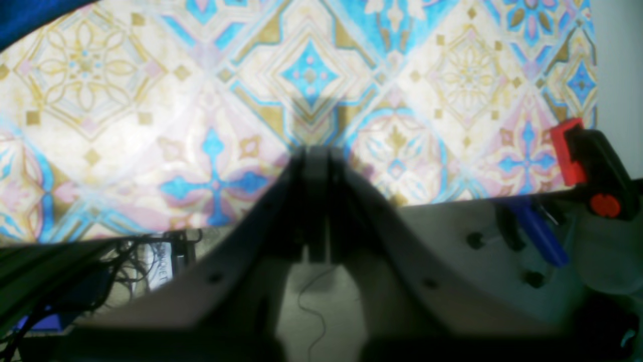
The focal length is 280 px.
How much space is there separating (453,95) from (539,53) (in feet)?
0.31

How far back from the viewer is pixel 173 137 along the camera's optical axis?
16.1 centimetres

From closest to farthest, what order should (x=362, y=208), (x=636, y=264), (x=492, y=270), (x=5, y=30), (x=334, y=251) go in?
1. (x=362, y=208)
2. (x=334, y=251)
3. (x=5, y=30)
4. (x=636, y=264)
5. (x=492, y=270)

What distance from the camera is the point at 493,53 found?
217 mm

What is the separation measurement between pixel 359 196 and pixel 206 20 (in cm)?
14.7

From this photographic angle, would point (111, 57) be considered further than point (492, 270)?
No

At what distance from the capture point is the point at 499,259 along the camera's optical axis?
117.5 cm

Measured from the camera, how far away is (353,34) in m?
0.19

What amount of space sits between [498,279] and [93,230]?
1.42 m

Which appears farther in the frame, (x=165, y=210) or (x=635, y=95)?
(x=635, y=95)

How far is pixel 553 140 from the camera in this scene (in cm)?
23.9

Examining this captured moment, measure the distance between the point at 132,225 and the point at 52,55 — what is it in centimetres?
9.9

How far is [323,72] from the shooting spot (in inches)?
7.19

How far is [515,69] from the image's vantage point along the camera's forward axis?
0.735 ft

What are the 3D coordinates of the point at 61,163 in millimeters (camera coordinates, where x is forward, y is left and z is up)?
(148, 142, 10)

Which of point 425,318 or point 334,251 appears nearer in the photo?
point 425,318

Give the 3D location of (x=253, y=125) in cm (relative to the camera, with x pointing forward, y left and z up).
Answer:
(17.3, 4.3, 3.5)

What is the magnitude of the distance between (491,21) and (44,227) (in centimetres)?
32.7

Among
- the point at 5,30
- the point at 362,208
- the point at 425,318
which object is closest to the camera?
the point at 425,318

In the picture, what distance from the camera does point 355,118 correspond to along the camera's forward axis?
0.629 ft

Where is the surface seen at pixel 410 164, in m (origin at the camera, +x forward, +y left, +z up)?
(0.206, -0.066, 0.013)

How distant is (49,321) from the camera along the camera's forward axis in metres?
0.31

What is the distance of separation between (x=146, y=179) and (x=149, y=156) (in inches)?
0.52
